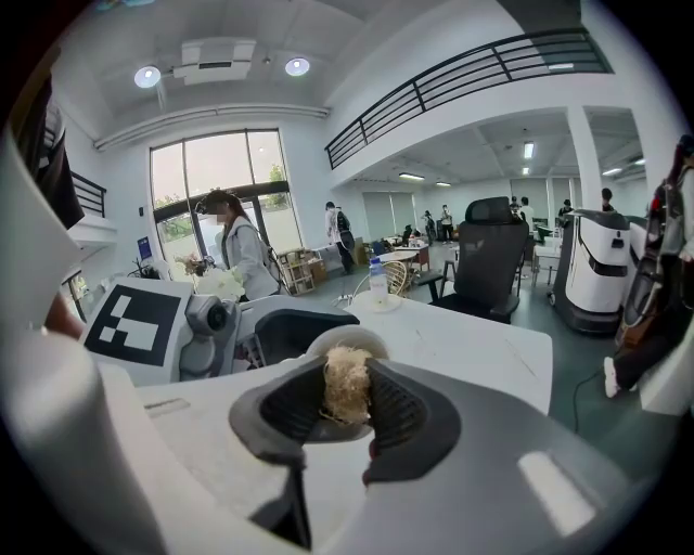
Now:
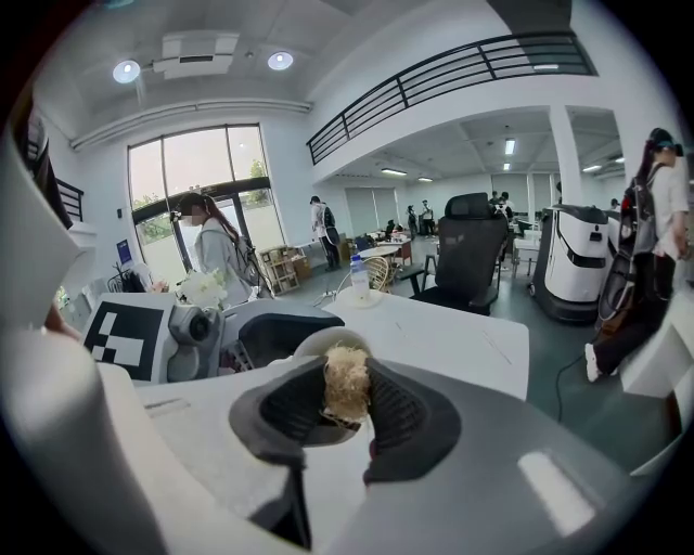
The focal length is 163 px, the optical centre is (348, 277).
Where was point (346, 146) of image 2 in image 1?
[364, 151]
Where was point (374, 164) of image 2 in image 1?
[392, 168]
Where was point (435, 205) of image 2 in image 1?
[454, 210]
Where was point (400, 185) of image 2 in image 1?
[418, 190]
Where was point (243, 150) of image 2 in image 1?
[262, 154]
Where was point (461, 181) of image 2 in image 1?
[479, 186]
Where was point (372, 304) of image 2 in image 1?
[390, 308]
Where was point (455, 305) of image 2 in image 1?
[475, 312]
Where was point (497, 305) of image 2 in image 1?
[517, 314]
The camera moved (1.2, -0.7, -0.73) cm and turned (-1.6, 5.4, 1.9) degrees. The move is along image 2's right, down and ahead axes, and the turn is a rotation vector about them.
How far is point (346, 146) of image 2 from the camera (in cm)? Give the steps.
In image 1: (364, 151)
Lens distortion: too large to triangulate
Estimated depth ≈ 303.3 cm
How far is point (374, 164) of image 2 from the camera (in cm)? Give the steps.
In image 1: (392, 168)
Lens distortion: too large to triangulate
Estimated depth ≈ 398.8 cm
